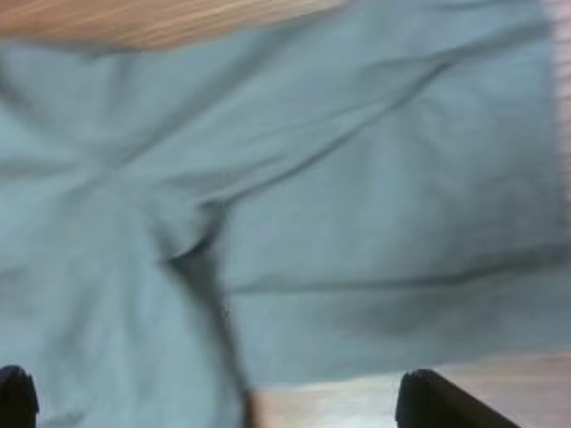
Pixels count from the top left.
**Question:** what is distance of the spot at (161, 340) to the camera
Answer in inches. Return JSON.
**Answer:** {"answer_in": 15.7}

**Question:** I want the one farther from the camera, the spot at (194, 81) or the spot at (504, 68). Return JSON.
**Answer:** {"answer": "spot at (194, 81)"}

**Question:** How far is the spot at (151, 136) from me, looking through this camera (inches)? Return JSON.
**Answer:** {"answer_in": 15.1}

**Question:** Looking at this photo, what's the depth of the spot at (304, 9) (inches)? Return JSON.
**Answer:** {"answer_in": 13.4}

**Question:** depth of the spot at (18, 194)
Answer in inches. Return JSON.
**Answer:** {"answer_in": 16.7}

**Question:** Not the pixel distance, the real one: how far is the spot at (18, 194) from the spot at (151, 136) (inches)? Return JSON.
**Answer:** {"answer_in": 5.5}

